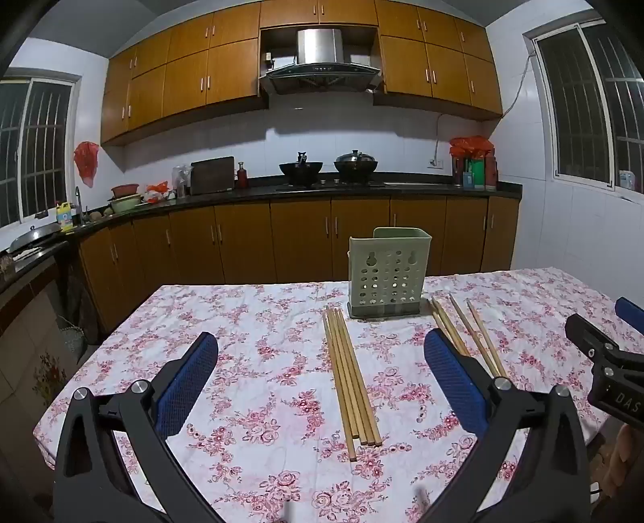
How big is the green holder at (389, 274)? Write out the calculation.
Real size: about 15.9 cm
Edge pixels: (389, 226), (389, 317)
Apparent size = 317 - 226 = 91 px
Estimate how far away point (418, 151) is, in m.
1.917
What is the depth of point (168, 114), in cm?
141.9
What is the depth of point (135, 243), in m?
1.533
